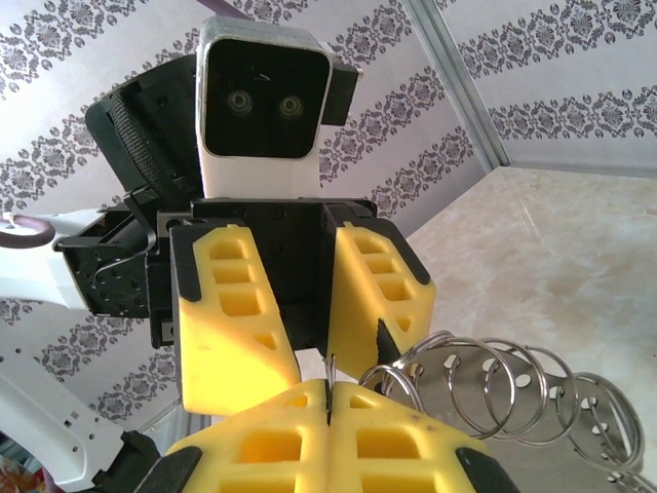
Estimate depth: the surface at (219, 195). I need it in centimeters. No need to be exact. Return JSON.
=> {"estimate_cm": 17}
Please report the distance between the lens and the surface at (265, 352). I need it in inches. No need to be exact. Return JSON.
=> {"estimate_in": 4}
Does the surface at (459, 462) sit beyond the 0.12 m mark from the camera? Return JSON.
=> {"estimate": false}
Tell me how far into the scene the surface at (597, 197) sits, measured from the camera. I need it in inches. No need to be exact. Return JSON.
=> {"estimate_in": 22}
